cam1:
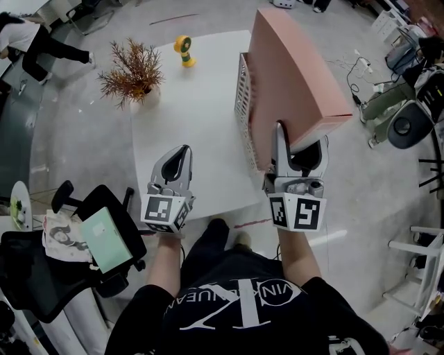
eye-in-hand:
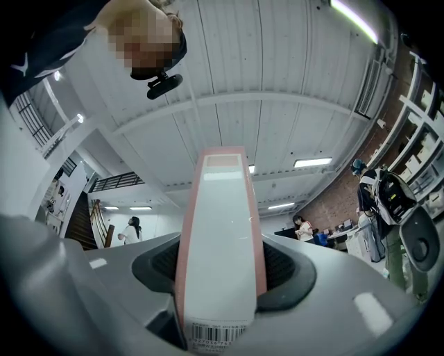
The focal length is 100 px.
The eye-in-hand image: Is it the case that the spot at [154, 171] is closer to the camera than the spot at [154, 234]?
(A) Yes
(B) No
A
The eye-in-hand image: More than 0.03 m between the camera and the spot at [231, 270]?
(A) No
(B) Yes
B
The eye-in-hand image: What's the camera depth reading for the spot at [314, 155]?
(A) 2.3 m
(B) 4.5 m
A
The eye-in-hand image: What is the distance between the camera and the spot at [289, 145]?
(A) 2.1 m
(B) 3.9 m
A
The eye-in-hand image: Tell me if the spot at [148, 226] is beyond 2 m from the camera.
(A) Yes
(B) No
A
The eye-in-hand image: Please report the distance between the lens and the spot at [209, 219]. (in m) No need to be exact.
0.1 m
